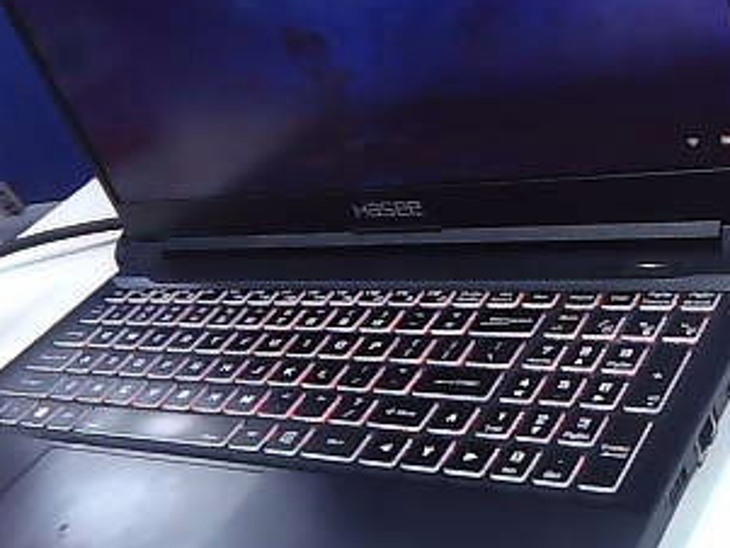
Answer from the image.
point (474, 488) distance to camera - 13.2 inches
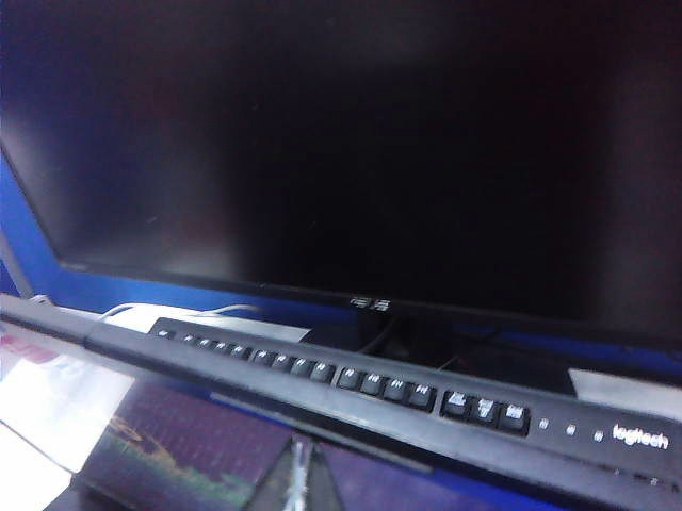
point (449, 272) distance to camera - 11.1 inches
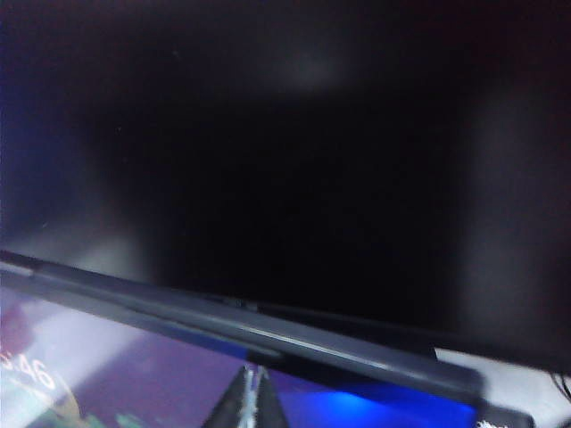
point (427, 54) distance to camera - 6.3 inches
